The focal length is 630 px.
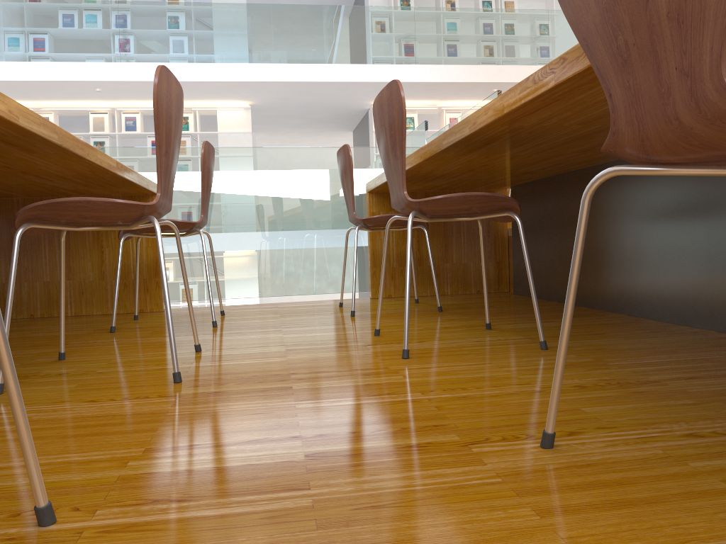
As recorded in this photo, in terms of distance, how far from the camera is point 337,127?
429 inches

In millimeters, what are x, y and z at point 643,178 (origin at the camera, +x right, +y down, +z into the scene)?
(938, -314, 2103)

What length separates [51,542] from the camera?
620mm

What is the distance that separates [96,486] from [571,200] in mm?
2256

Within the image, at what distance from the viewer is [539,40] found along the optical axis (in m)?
8.33

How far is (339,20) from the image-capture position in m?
7.93

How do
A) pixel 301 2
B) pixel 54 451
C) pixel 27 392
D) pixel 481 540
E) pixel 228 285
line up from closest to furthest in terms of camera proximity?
1. pixel 481 540
2. pixel 54 451
3. pixel 27 392
4. pixel 228 285
5. pixel 301 2

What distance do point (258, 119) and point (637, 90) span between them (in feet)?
32.0

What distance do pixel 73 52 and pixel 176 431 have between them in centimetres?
776

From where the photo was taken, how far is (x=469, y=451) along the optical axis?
843 mm

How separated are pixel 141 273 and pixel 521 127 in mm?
2052

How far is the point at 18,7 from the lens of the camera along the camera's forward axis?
24.2 ft

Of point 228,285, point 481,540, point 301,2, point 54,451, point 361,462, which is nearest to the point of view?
point 481,540

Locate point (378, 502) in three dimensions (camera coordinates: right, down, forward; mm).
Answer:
(17, 252, 686)

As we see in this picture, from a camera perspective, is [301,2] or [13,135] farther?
[301,2]

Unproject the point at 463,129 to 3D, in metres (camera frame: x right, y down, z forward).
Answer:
(0.27, -0.38, 1.67)

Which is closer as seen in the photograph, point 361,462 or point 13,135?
point 361,462

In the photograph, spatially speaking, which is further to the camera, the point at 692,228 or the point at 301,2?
the point at 301,2

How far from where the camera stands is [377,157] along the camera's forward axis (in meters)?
3.34

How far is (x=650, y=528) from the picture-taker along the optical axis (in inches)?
23.8

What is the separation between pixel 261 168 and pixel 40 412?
2206mm

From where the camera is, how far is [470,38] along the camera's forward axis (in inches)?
323

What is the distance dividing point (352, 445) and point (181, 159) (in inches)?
99.2
